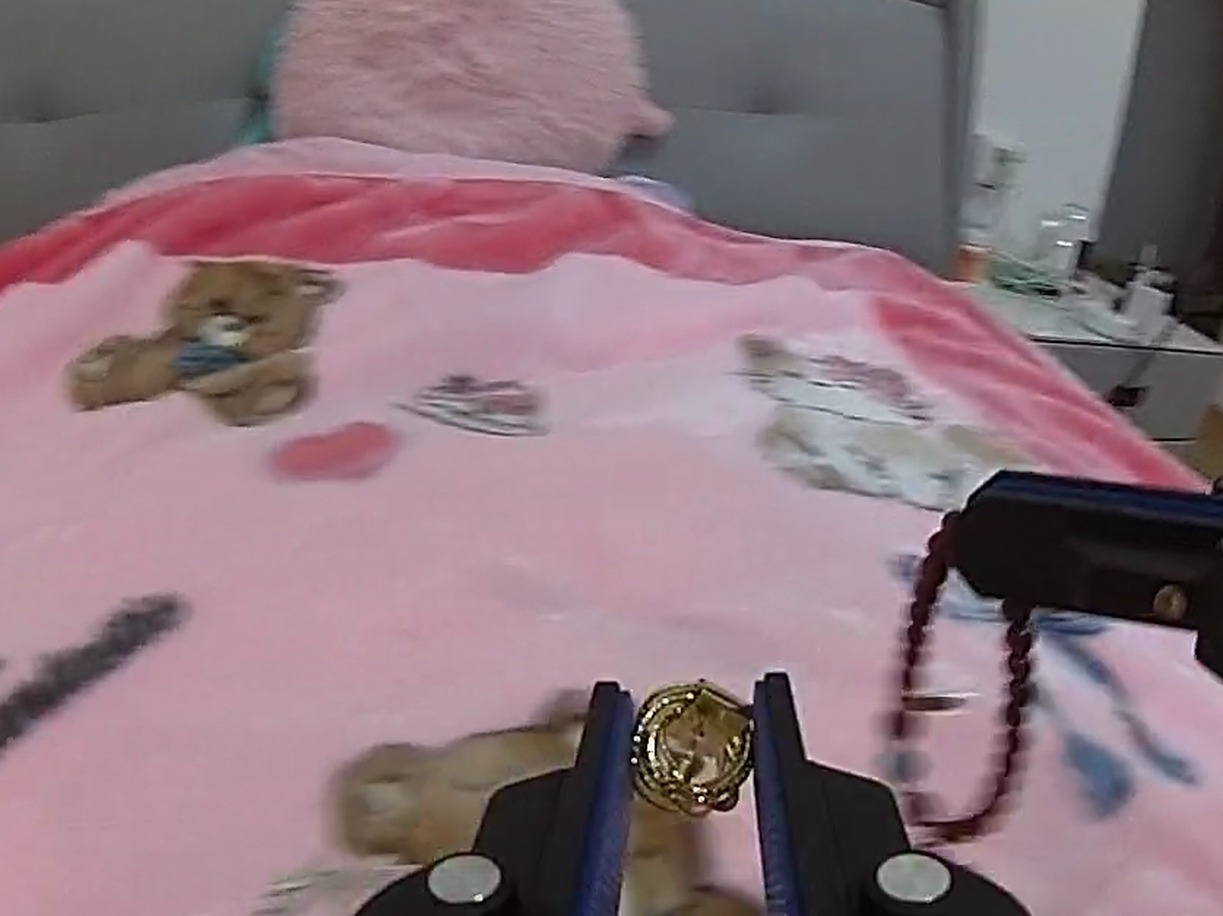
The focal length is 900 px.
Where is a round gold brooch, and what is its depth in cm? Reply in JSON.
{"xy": [694, 751], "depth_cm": 11.9}
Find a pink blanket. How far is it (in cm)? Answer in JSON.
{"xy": [420, 541], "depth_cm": 45.3}
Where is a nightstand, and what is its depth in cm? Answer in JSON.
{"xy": [1111, 329], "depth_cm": 121.2}
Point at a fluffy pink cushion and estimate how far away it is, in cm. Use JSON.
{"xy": [458, 35], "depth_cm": 78.8}
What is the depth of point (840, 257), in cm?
95.3
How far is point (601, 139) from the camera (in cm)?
92.6
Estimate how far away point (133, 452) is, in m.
0.47
